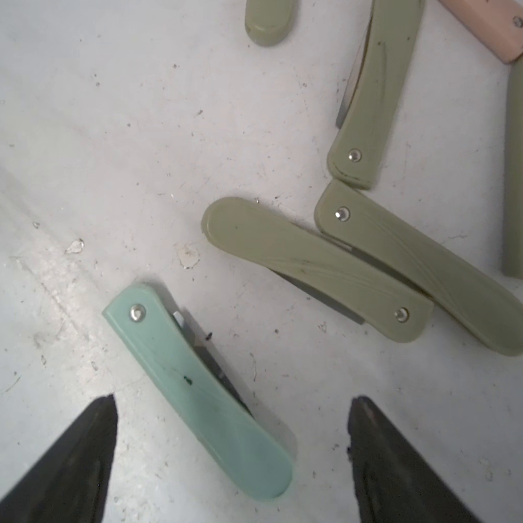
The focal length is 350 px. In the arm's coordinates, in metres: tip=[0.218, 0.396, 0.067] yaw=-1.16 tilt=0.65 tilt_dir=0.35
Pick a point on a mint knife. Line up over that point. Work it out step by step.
Mint knife: at (197, 391)
Going straight down, the gripper lands at: (227, 371)
Gap right in the picture ≈ -0.013 m
Gap up in the picture ≈ -0.006 m
Picture right, in the arm's axes = (cos(yaw), sin(yaw)) = (cos(-1.16), sin(-1.16)) = (0.399, -0.917)
Picture up, in the arm's axes = (-sin(yaw), cos(yaw)) = (0.917, 0.399)
Move = gap right × picture right + gap up × picture up = -0.013 × (0.399, -0.917) + (-0.006) × (0.917, 0.399) = (-0.011, 0.010) m
Target = tip + move = (0.218, 0.396) + (-0.011, 0.010) = (0.207, 0.406) m
Distance to move = √((-0.011)² + 0.010²) = 0.015 m
Already lined up (within 0.02 m)? 0.015 < 0.02, so yes
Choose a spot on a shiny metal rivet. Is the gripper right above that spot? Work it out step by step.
Shiny metal rivet: at (136, 313)
Going straight down, the gripper lands at: (227, 371)
Gap right in the picture ≈ -0.038 m
Gap up in the picture ≈ 0.023 m
Picture right, in the arm's axes = (cos(yaw), sin(yaw)) = (cos(-1.16), sin(-1.16)) = (0.399, -0.917)
Picture up, in the arm's axes = (-sin(yaw), cos(yaw)) = (0.917, 0.399)
Move = gap right × picture right + gap up × picture up = -0.038 × (0.399, -0.917) + 0.023 × (0.917, 0.399) = (0.006, 0.044) m
Target = tip + move = (0.218, 0.396) + (0.006, 0.044) = (0.224, 0.440) m
Distance to move = √(0.006² + 0.044²) = 0.044 m
Lined up (within 0.02 m)? 0.044 ≥ 0.02, so no
